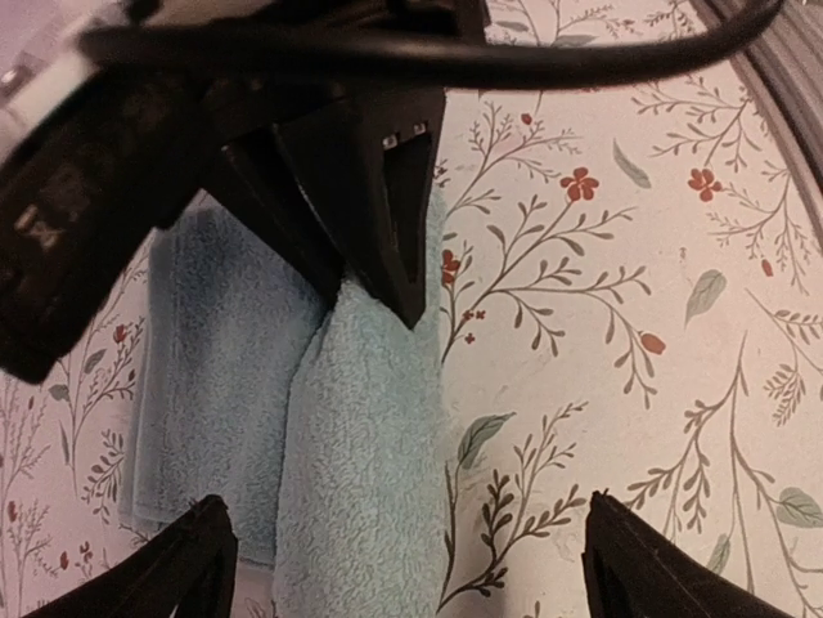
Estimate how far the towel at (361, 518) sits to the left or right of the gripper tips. 1.2 cm to the left.
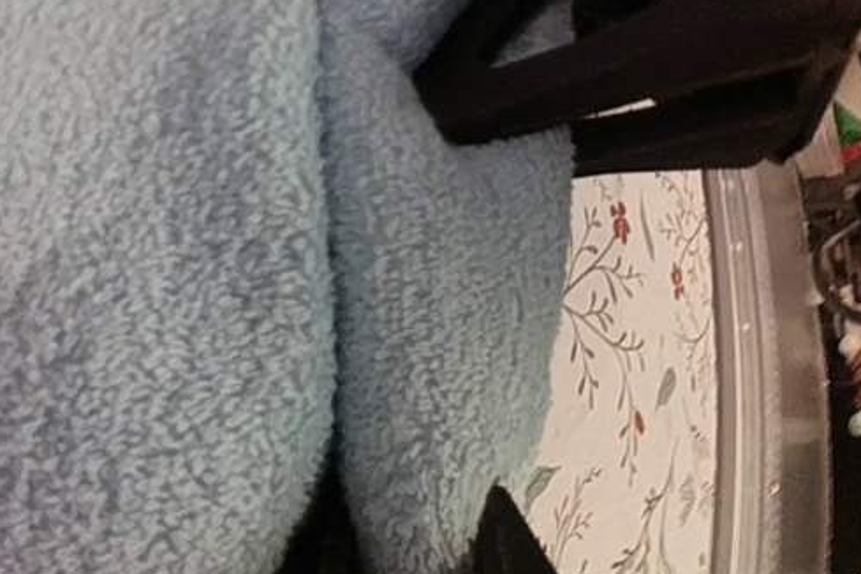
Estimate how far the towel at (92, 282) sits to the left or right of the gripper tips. 4.4 cm to the left.
